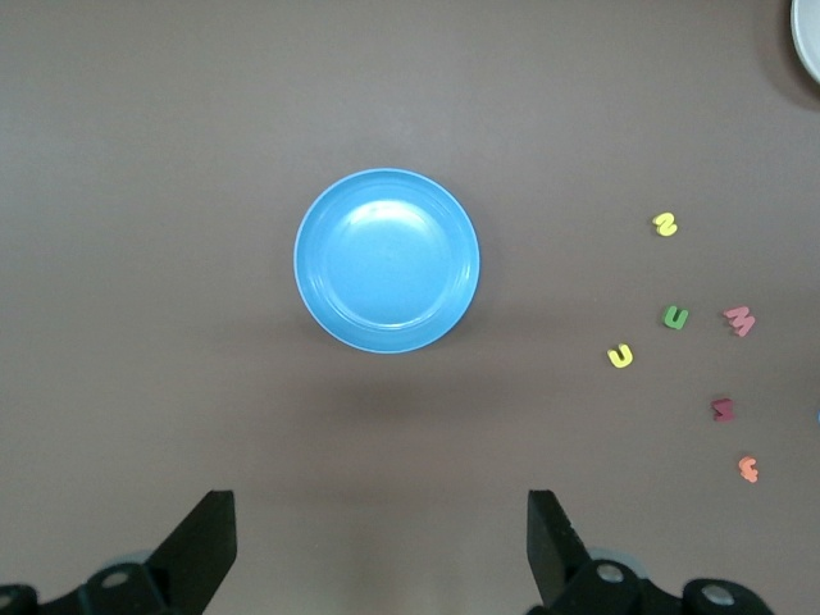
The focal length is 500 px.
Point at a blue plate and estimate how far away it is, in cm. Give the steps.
Location: (386, 253)
Edge pixels: (295, 261), (478, 261)
Apparent size = 478 - 295 = 183 px
Real size: about 19.6 cm
Distance from the camera = focal length * real size / apparent size = 500 * 19.6 / 183 = 53.6 cm
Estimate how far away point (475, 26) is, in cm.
50.9
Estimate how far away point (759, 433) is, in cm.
59.4
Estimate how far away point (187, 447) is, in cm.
59.3
